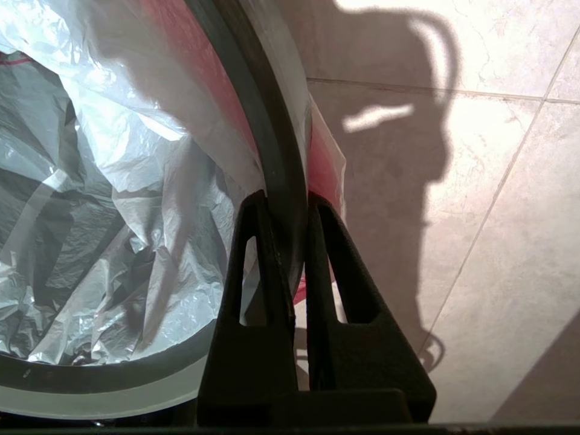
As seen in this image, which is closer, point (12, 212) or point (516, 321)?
point (12, 212)

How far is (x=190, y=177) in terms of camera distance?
0.174m

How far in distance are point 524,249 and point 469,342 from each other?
0.169 meters

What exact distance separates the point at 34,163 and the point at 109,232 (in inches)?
2.37

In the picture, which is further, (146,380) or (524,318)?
(524,318)

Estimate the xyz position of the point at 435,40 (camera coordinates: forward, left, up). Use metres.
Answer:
(0.365, -0.131, 0.160)

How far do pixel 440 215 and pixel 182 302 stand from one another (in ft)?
1.198

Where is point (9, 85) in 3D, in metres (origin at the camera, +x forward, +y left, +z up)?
(0.205, 0.157, 0.074)

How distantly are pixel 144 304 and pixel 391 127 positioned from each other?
31.1 centimetres

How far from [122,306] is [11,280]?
0.067 meters

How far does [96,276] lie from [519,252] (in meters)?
0.482

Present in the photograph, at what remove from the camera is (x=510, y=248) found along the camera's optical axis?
493mm

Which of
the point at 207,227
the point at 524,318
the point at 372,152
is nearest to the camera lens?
the point at 207,227

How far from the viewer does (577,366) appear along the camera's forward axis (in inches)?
24.08

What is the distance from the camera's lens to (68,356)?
196mm

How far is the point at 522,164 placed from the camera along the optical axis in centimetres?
43.6

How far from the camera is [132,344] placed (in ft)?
0.624

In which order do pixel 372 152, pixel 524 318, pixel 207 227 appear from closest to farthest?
pixel 207 227, pixel 372 152, pixel 524 318

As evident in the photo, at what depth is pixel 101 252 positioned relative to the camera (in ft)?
0.684

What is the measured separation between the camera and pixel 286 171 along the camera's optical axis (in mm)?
106

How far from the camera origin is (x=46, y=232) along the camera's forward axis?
0.210m

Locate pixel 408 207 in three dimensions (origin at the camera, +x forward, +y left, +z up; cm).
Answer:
(46.1, -13.4, 1.1)

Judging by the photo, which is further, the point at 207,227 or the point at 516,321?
the point at 516,321
